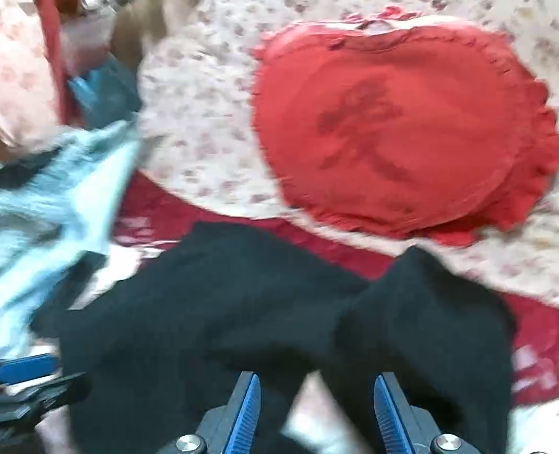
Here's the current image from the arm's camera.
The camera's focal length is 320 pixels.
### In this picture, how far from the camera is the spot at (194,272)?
about 30.4 centimetres

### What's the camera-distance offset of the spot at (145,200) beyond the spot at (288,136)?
about 12.2 centimetres

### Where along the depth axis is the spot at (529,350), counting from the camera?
about 17.4 centimetres

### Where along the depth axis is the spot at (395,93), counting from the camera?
about 32.8 centimetres

